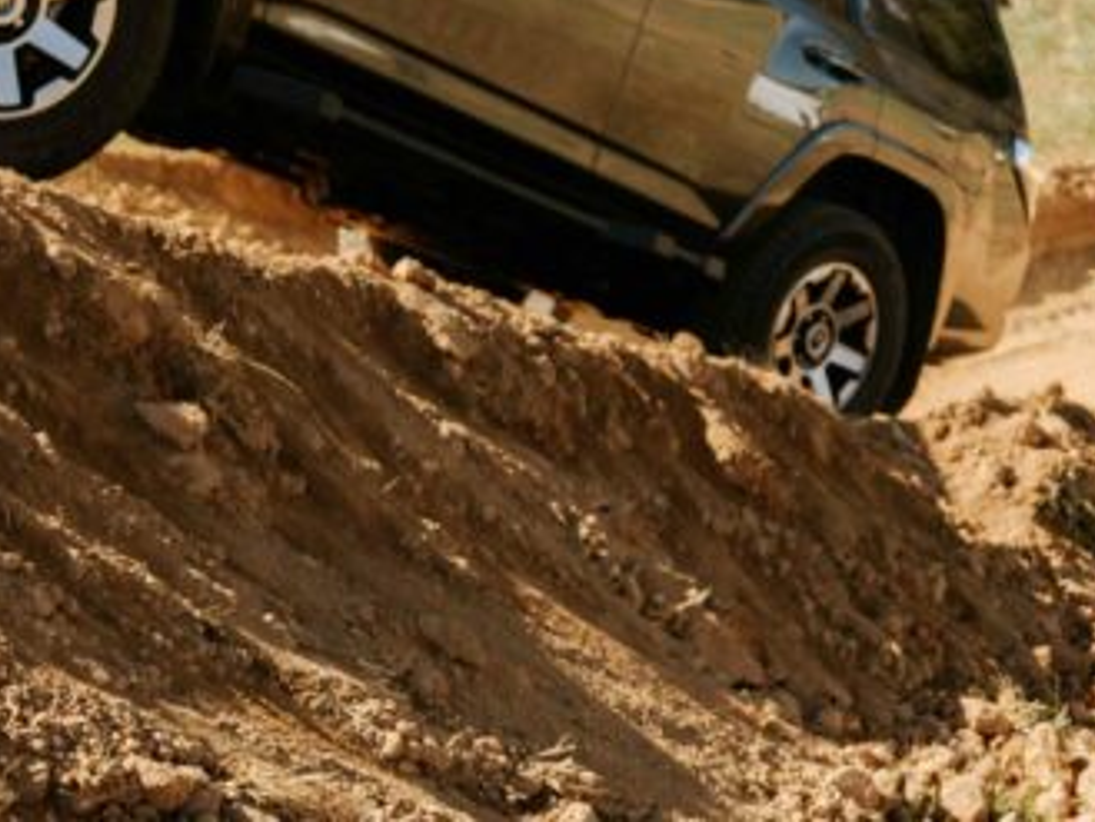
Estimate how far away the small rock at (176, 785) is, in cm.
394.7
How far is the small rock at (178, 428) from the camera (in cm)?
512.9
